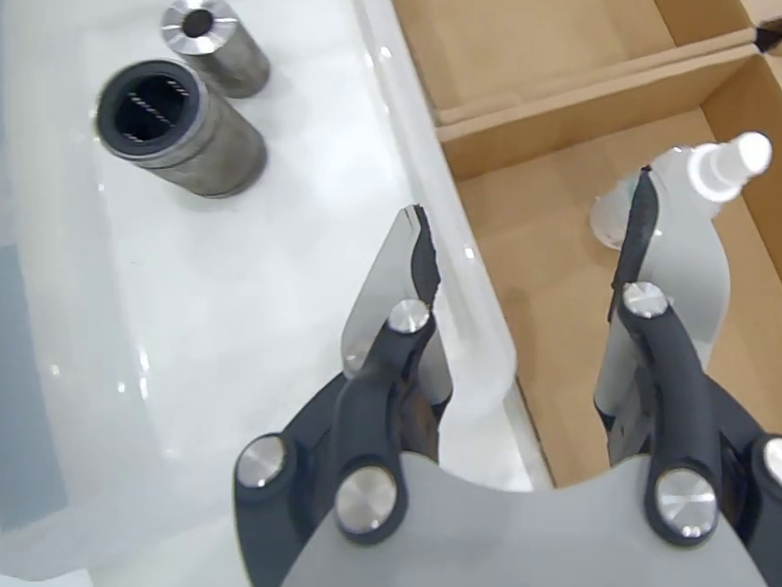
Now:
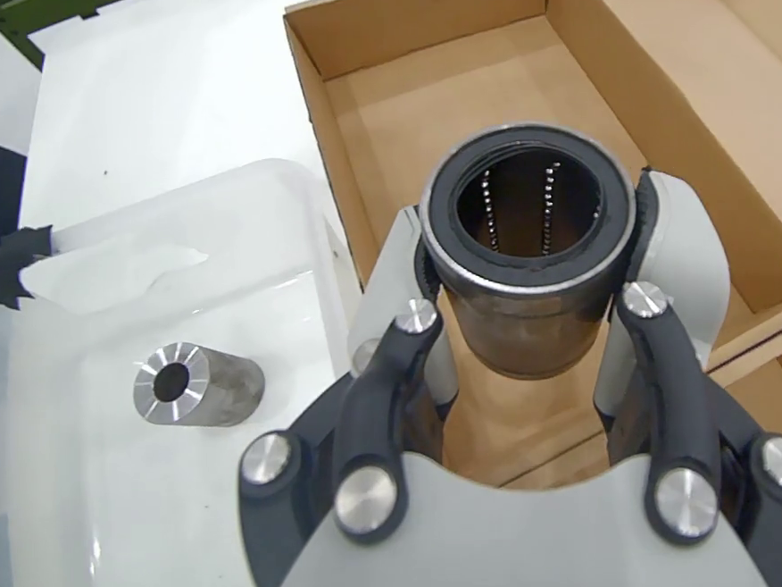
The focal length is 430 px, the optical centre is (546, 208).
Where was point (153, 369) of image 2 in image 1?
[180, 9]
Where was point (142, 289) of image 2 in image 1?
out of view
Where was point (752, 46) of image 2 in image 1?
out of view
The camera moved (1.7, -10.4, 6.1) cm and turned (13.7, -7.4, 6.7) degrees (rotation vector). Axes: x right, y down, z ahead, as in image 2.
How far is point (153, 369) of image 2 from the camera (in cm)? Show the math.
Same point in image 1: (180, 9)
Lens distortion: too large to triangulate
Depth by eye ≈ 19.8 cm
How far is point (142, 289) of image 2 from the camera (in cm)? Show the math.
Same point in image 1: out of view, so can't triangulate
Depth by eye ≈ 22.2 cm
